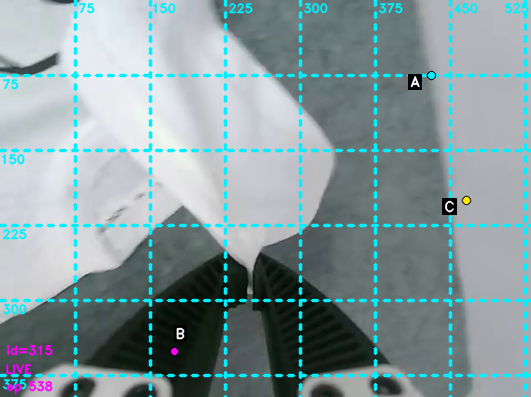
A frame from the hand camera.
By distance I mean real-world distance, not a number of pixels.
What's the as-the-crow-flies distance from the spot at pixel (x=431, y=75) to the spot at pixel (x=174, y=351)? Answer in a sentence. Between the spot at pixel (x=431, y=75) and the spot at pixel (x=174, y=351), the distance is 0.305 m.
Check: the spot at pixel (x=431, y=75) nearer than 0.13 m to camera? Nope
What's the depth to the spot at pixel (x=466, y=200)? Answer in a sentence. The distance from the camera to the spot at pixel (x=466, y=200) is 0.352 m.
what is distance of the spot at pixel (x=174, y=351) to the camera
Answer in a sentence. The spot at pixel (x=174, y=351) appears at a camera distance of 0.087 m.
